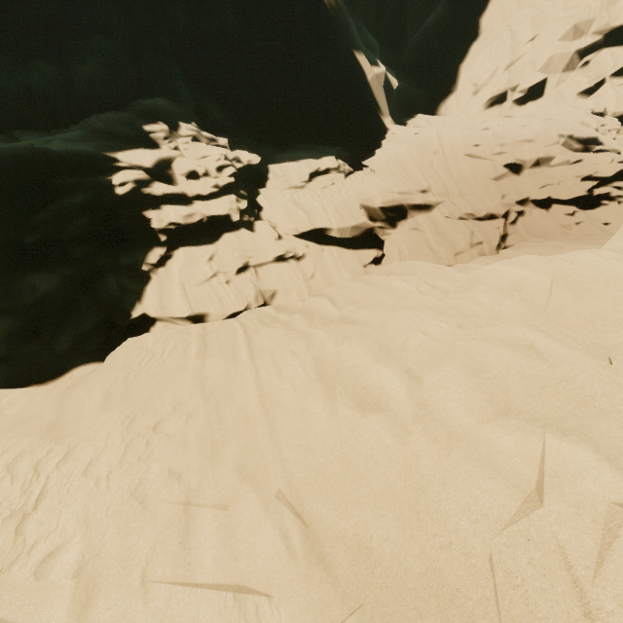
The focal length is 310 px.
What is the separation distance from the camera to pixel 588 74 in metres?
18.7

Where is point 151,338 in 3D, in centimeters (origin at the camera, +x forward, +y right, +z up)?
(793, -408, -68)

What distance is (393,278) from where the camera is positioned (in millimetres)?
7805

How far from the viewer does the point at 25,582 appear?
3.30 meters

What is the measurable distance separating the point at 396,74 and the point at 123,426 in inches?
1089

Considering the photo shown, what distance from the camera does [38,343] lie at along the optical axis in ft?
34.4

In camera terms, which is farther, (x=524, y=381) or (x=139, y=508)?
(x=139, y=508)

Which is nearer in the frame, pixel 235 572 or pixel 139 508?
pixel 235 572

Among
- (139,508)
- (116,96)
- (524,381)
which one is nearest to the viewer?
(524,381)

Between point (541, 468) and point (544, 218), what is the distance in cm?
1884

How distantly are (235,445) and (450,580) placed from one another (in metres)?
3.25

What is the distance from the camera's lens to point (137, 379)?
21.2 ft

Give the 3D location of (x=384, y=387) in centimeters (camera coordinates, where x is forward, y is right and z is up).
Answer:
(349, 82, -86)

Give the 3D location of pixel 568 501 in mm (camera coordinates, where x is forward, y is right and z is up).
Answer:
(1757, 1447, -1073)

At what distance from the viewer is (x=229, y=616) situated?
2783mm

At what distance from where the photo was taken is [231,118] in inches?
674

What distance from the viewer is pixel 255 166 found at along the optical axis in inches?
648

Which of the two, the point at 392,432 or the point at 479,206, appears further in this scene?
the point at 479,206

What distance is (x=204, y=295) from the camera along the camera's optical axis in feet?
38.0

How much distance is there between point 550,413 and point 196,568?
3572mm

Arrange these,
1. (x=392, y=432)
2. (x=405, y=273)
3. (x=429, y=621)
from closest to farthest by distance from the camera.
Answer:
1. (x=429, y=621)
2. (x=392, y=432)
3. (x=405, y=273)

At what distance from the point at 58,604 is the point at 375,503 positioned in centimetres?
333

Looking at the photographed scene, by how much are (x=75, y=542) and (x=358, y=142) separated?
70.3 ft
